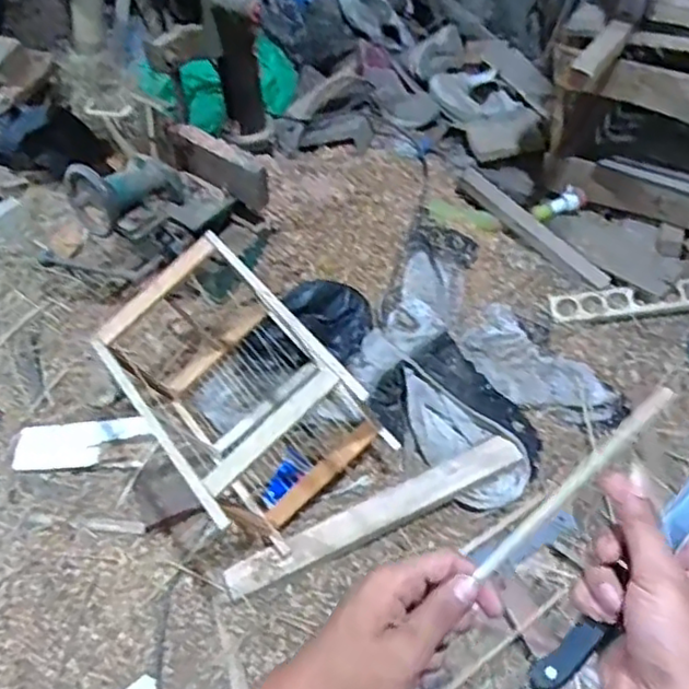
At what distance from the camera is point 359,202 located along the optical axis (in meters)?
1.30

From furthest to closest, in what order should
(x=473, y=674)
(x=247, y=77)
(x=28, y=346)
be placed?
(x=28, y=346), (x=247, y=77), (x=473, y=674)

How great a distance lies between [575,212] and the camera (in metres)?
1.35

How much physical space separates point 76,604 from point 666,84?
1.18 metres

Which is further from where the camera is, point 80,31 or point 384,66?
point 80,31

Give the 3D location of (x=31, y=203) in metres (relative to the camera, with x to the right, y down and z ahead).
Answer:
(-0.675, -0.303, 1.473)

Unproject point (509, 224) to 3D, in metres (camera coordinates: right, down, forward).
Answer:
(0.319, -0.232, 1.327)

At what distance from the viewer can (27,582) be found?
0.98 m

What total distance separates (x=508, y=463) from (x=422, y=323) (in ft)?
0.82

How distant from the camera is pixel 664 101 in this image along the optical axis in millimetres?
1095

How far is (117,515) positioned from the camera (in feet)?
3.38

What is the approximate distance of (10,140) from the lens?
4.485 feet

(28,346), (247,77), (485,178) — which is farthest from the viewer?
(485,178)

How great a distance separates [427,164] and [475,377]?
561 mm

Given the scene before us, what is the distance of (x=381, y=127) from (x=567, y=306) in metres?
0.59

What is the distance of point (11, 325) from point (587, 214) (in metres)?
1.12

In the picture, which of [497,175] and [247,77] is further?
[497,175]

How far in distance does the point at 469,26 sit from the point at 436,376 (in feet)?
3.71

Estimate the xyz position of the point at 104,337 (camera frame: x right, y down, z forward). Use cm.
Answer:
(-32.0, -0.9, 91.1)

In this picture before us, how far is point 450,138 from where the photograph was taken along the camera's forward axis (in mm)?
1563

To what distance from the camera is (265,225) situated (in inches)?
47.69

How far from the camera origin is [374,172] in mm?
1407

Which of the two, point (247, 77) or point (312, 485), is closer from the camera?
point (312, 485)
